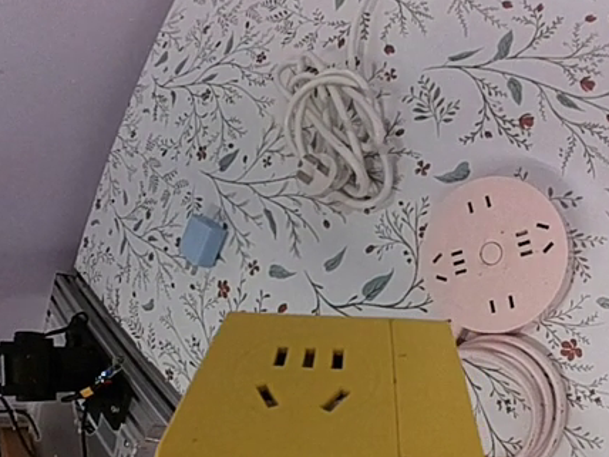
So which is further, the cube at pixel (326,453) or the pink strip at pixel (494,256)?
A: the cube
B: the pink strip
Answer: B: the pink strip
depth from camera for the surface at (189,9)
A: 120.4 centimeters
B: 63.3 centimeters
Answer: B: 63.3 centimeters
Depth reading at the surface at (235,423)?
A: 68.9 centimeters
B: 17.0 centimeters
C: 8.4 centimeters
D: 34.2 centimeters
Answer: C: 8.4 centimeters
Between the surface at (128,101) and the surface at (326,436), which is further from where the shot was taken?
A: the surface at (128,101)
B: the surface at (326,436)
Answer: A: the surface at (128,101)
What distance is the surface at (417,108) from the camera at?
A: 37.6 centimeters
B: 21.1 centimeters
Answer: A: 37.6 centimeters
Distance, the cube at pixel (326,453) to the pink strip at pixel (494,256)?
A: 50.1 centimeters
B: 11.6 centimeters
C: 24.1 centimeters
D: 104.3 centimeters
Answer: C: 24.1 centimeters
